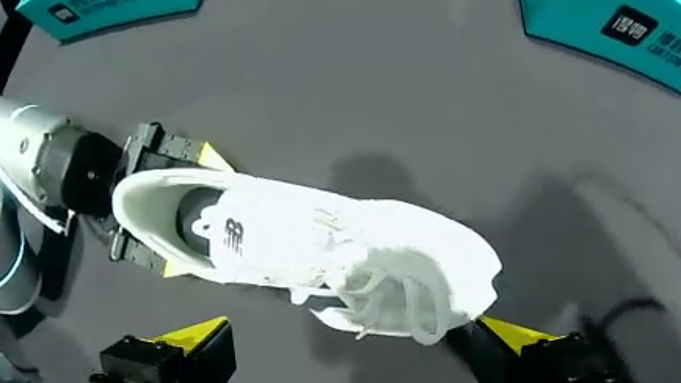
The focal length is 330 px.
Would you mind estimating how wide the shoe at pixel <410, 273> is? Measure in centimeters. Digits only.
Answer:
7.7
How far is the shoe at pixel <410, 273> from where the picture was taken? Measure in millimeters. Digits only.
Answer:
209
